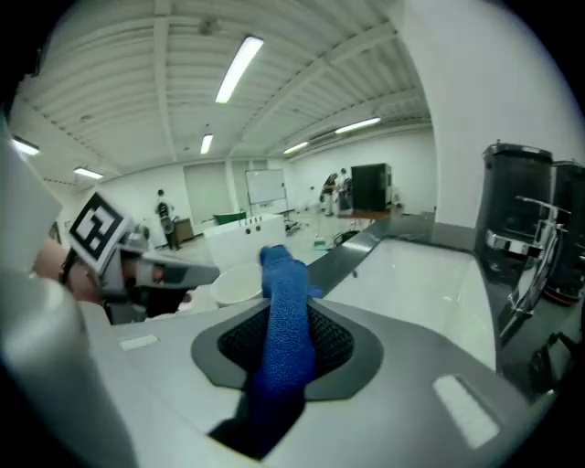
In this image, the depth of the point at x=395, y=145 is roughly 310 cm.
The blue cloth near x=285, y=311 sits 8 cm from the camera.
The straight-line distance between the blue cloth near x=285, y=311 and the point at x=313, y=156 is 593 cm.
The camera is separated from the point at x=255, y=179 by 348 cm.
